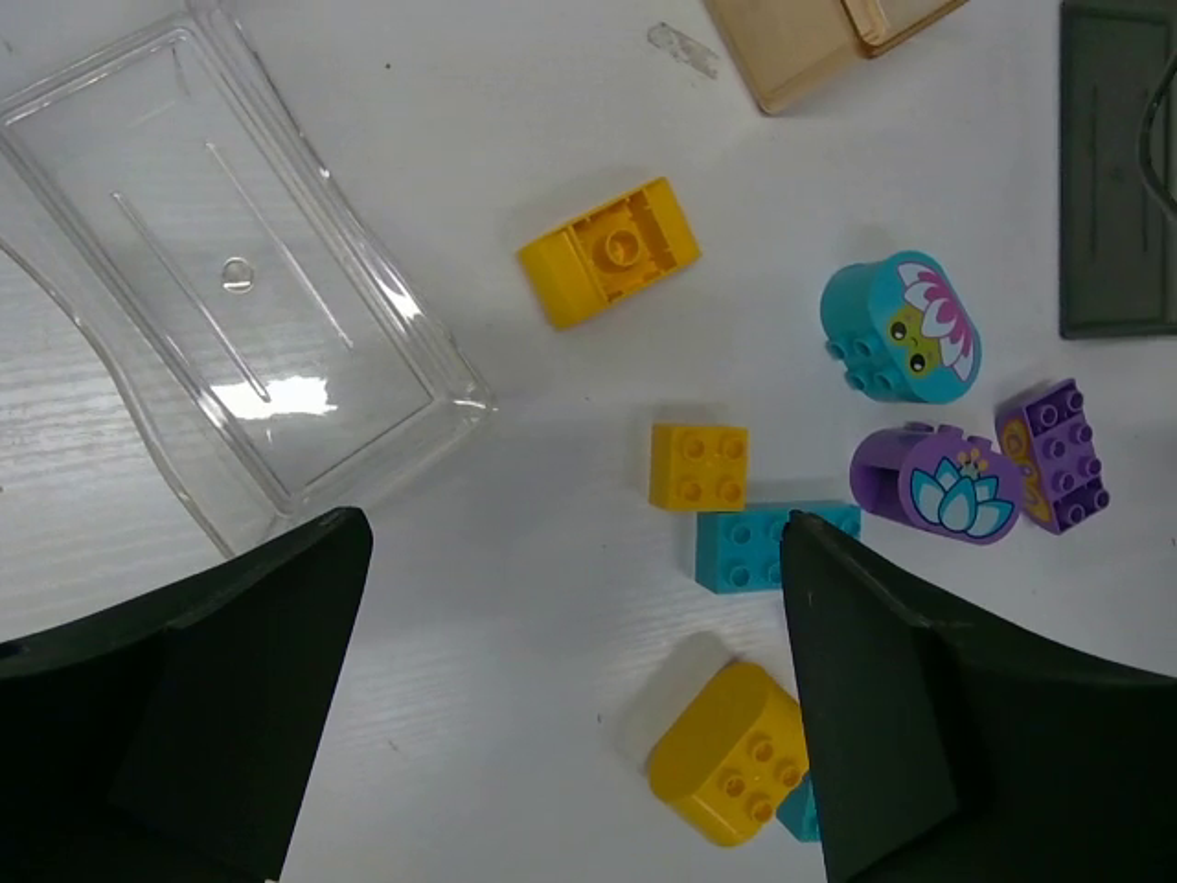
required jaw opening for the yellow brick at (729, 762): 59 millimetres
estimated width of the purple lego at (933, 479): 42 millimetres
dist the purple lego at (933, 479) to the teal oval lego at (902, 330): 60 millimetres
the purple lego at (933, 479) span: 69 millimetres
